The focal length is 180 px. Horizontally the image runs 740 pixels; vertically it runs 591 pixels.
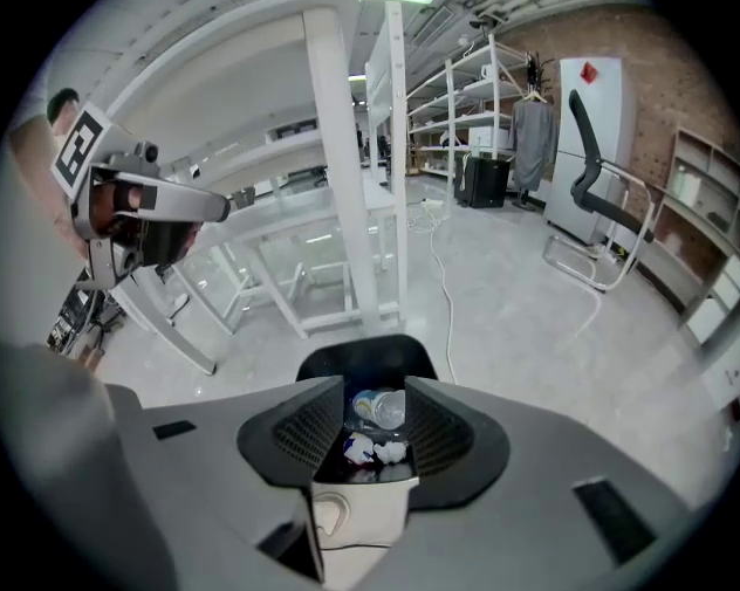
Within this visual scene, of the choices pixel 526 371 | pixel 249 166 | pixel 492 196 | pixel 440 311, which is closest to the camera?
pixel 249 166

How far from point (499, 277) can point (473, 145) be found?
1.489 m

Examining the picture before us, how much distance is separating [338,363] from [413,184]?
318.7cm

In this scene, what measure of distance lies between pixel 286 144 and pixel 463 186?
1.915 metres

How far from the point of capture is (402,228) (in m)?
0.411

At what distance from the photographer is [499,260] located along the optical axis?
2.777 feet

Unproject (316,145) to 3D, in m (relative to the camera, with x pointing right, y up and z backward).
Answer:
(-0.095, 0.261, -0.246)

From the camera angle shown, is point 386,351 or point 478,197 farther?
point 478,197

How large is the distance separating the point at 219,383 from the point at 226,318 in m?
0.293

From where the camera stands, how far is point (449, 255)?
3.056 ft

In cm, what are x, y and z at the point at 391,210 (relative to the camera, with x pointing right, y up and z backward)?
(4.8, 19.1, -36.7)

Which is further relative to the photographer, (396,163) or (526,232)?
(526,232)

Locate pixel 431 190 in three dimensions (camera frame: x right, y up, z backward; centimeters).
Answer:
(87.3, 150.8, -221.0)

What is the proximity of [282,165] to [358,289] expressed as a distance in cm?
30.4

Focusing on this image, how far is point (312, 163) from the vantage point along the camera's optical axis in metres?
0.297

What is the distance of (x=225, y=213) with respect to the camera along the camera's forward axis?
12.2 centimetres

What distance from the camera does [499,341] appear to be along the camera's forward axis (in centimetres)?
52.1

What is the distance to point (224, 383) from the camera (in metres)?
0.533

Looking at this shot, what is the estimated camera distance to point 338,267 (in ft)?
2.853

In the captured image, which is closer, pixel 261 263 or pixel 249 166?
pixel 249 166

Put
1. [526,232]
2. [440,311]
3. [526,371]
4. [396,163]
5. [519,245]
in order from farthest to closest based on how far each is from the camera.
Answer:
1. [526,232]
2. [519,245]
3. [440,311]
4. [526,371]
5. [396,163]

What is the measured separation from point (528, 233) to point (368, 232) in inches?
59.71

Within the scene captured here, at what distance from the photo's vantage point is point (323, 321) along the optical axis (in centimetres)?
60.6
